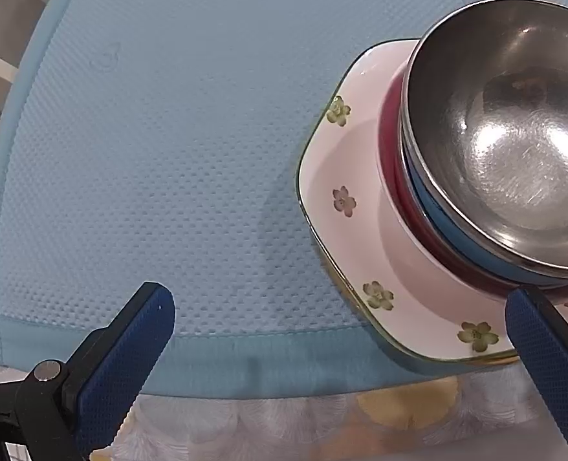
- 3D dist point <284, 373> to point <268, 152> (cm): 13.9
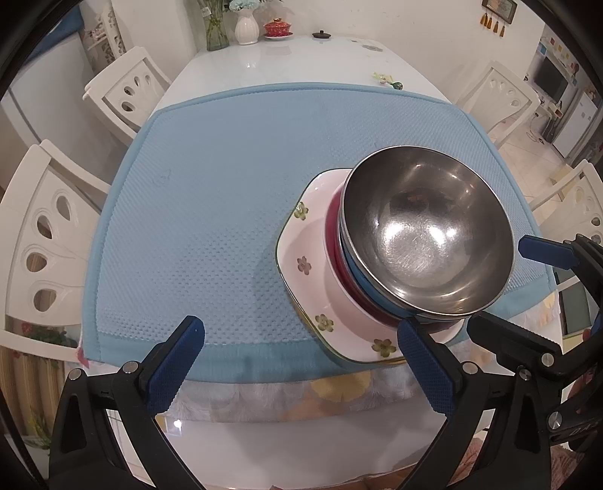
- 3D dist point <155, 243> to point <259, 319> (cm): 16.0
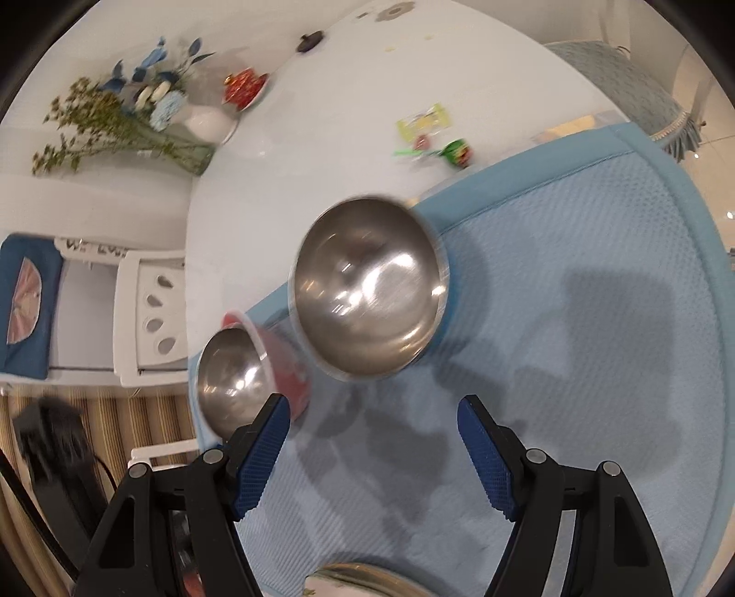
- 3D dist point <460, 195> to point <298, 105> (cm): 37.0
